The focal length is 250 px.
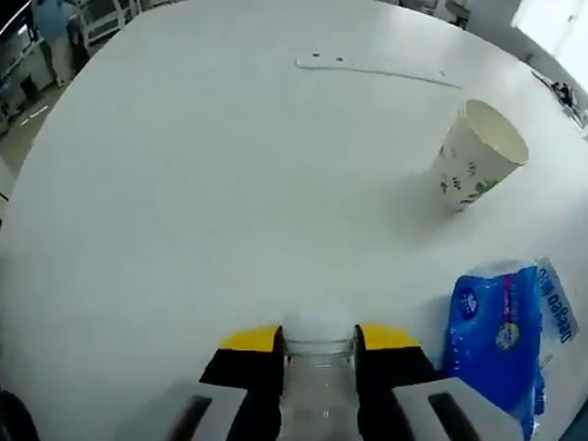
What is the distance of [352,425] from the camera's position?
11.1 cm

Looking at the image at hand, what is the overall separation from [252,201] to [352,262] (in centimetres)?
8.7

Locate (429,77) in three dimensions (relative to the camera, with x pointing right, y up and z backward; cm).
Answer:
(21.8, 23.8, -31.4)

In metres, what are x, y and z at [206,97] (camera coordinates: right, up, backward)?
(-0.104, 0.139, -0.247)

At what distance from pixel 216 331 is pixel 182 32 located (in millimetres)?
525

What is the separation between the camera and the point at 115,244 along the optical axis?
0.543 feet

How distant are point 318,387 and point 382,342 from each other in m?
0.06

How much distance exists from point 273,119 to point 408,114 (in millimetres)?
160

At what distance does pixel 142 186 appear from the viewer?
0.626 feet

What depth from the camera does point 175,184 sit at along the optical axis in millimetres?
193

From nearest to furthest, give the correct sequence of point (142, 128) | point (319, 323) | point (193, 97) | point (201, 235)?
1. point (319, 323)
2. point (201, 235)
3. point (142, 128)
4. point (193, 97)

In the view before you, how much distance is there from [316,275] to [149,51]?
18.74 inches

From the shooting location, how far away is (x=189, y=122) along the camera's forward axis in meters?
0.23

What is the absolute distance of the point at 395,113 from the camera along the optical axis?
25.3 cm

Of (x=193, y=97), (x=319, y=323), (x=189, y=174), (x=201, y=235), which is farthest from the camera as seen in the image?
(x=193, y=97)

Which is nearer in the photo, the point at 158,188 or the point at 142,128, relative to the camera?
the point at 158,188

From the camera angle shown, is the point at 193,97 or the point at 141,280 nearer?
the point at 141,280

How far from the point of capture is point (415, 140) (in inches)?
9.20

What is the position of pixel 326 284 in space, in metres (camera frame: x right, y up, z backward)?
(0.021, -0.043, -0.163)

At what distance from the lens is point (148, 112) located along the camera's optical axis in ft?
0.77

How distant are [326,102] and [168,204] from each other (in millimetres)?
190

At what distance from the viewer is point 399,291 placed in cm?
16.2
